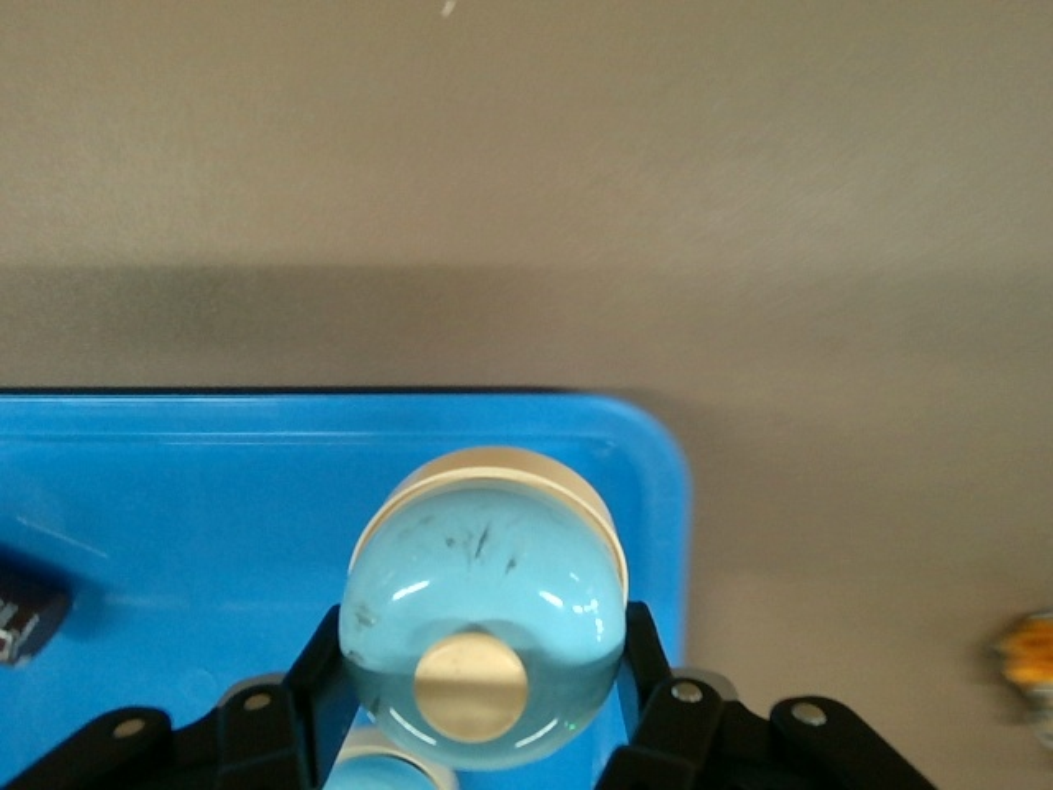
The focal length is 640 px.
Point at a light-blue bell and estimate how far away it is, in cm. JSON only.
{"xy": [486, 576], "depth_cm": 11.5}
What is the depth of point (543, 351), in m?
0.238
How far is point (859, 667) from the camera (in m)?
0.266
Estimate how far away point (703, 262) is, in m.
0.231
